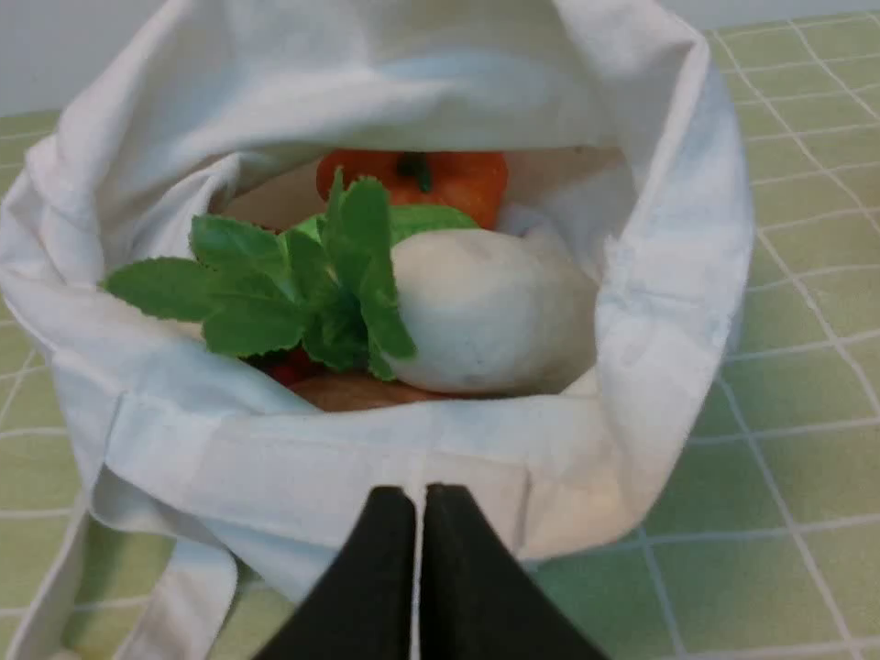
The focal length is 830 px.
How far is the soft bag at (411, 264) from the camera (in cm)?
21.0
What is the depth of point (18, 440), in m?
0.324
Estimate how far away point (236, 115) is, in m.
0.267
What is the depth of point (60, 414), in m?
0.333
